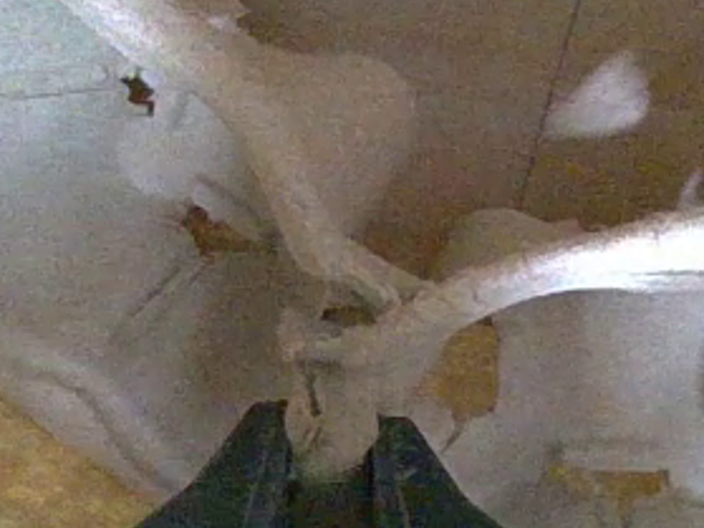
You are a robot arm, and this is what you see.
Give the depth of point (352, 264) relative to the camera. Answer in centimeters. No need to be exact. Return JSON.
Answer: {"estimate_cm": 13}
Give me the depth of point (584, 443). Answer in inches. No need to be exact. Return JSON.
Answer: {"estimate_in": 7}
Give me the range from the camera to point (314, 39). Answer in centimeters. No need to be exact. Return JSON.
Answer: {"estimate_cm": 19}
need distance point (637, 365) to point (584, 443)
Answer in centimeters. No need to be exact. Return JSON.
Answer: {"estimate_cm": 2}
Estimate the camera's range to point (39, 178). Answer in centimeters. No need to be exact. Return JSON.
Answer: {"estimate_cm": 18}
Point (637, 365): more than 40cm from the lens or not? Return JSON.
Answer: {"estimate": false}
